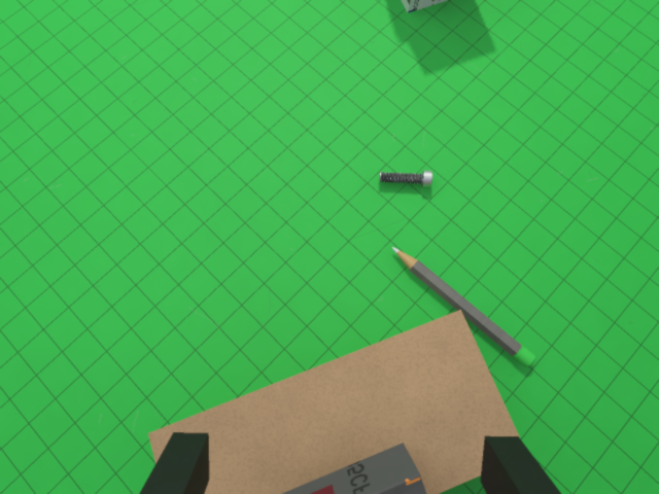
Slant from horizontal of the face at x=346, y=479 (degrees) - 65°
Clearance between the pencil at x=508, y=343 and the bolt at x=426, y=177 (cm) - 3 cm
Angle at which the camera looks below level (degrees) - 75°
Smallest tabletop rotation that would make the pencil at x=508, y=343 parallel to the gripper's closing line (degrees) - 41°
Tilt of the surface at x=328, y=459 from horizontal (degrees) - 0°
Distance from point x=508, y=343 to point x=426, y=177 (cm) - 9 cm
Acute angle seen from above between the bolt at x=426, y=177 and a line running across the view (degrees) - 3°
